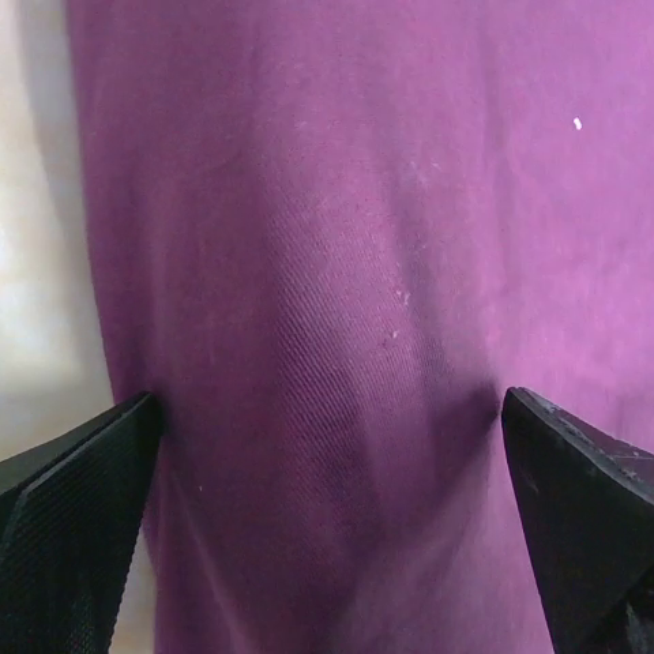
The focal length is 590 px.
| gripper advance needed to reach the purple cloth at pixel [443, 198] | 1.5 inches |
| end effector lateral offset to the purple cloth at pixel [443, 198] | 1.1 inches right |
